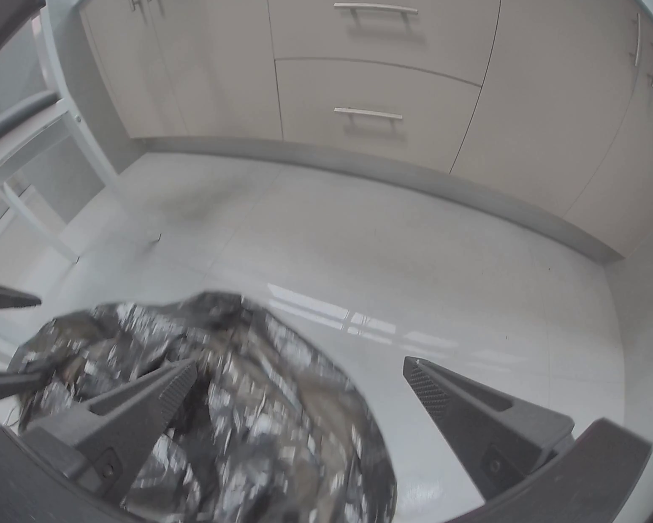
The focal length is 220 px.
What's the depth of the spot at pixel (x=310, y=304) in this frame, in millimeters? ~415 mm
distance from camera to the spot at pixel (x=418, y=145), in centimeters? ~47 cm
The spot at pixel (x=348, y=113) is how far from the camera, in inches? ~18 in
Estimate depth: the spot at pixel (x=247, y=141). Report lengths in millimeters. ~643 mm
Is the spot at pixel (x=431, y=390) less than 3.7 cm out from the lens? no
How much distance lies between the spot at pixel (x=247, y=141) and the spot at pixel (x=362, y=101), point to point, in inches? ~16 in
